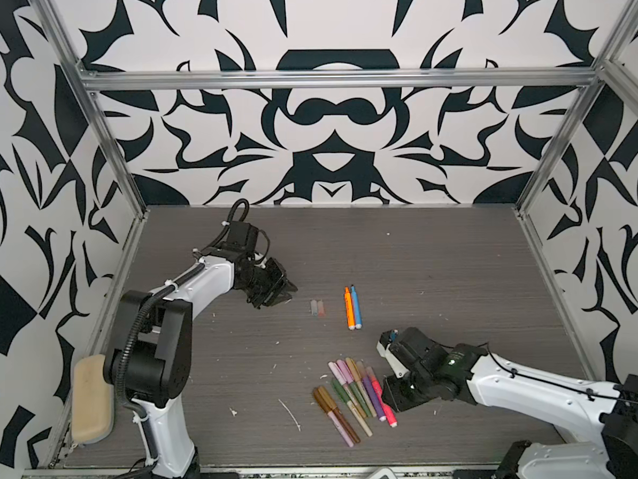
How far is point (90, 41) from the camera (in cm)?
90.3
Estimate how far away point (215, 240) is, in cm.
79.4
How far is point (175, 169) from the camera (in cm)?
117.1
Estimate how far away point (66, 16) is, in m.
0.864
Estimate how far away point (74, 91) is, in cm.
95.5
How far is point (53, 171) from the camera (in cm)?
88.4
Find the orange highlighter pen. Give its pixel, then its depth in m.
(350, 309), 0.992 m
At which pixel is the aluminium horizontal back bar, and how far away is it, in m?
(83, 76), 0.928 m
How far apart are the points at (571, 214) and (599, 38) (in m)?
0.411
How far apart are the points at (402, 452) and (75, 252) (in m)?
0.855
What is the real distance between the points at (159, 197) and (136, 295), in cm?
79.4
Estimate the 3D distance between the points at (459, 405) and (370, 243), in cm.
52.6
